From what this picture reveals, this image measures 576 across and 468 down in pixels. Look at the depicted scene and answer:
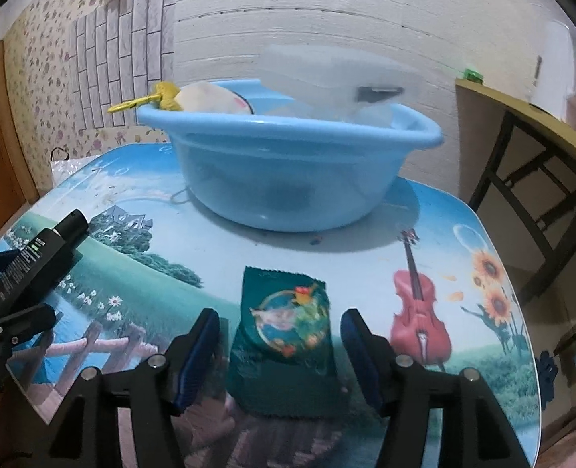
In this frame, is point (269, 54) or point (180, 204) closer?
point (269, 54)

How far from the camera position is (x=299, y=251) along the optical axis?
173mm

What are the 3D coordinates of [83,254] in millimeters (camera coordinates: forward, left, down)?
(150, 167, 14)

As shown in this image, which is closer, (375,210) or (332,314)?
(332,314)

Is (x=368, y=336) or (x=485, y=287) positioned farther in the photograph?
(x=485, y=287)

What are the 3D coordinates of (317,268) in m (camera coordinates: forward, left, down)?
(0.162, -0.020, 0.023)

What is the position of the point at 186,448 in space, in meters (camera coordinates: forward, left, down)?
(0.070, 0.044, 0.093)

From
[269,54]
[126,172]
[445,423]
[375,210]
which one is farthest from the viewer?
[126,172]

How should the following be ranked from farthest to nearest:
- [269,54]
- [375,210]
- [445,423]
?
1. [375,210]
2. [269,54]
3. [445,423]

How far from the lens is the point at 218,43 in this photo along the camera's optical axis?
565 mm

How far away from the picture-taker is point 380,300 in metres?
0.145

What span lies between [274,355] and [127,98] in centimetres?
104.6

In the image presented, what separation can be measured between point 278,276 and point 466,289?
0.151m

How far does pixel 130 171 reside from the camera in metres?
0.265

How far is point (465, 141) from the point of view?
60.9 cm

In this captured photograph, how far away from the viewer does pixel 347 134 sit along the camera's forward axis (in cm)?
9.4

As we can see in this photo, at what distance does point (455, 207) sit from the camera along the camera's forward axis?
0.256 meters

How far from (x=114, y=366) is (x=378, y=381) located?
0.417 feet

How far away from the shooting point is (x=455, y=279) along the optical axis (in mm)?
163

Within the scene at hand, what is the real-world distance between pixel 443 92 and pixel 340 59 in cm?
70.8

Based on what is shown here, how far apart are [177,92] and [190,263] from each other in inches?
5.54

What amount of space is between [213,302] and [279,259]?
5.4 cm

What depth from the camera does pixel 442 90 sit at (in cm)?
53.4
